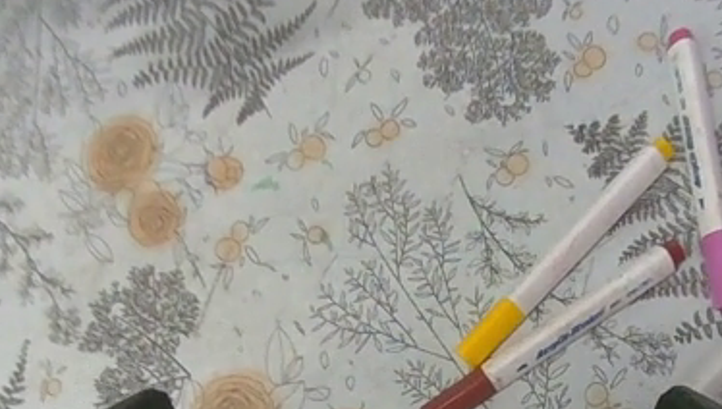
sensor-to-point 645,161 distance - 0.34 metres
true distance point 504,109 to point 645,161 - 0.07 metres
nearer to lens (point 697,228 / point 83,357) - point 697,228
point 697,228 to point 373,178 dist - 0.14 metres
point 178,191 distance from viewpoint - 0.40 metres
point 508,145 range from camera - 0.37 metres
